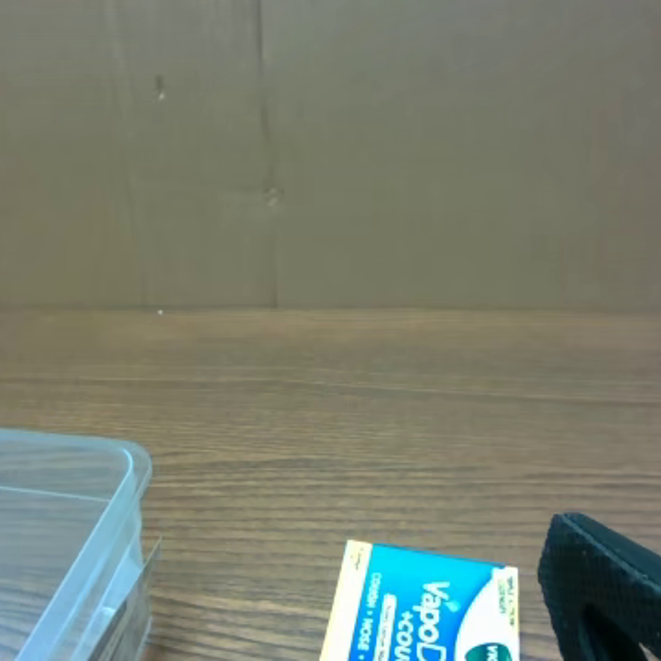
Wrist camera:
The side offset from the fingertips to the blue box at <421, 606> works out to 0.076m to the right.
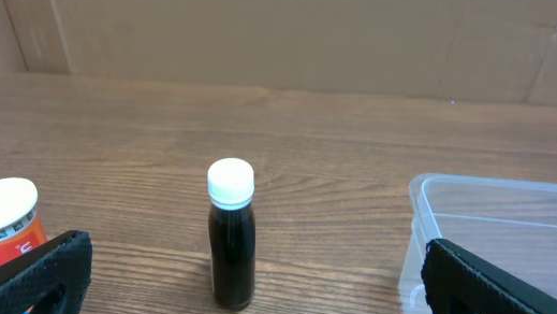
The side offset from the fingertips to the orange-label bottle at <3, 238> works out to 0.126m to the left.
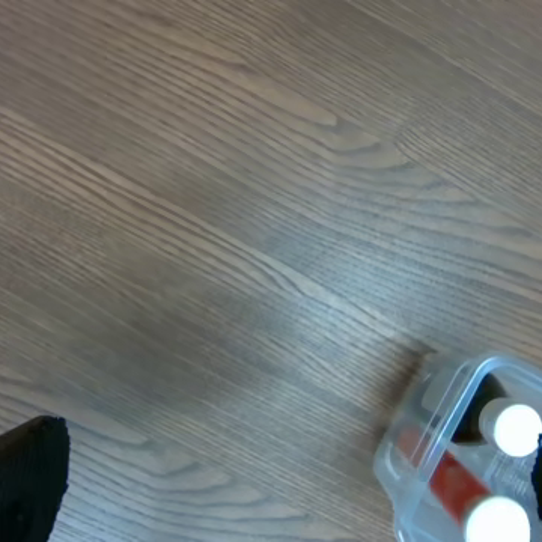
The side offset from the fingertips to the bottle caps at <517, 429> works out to 0.124m to the right.
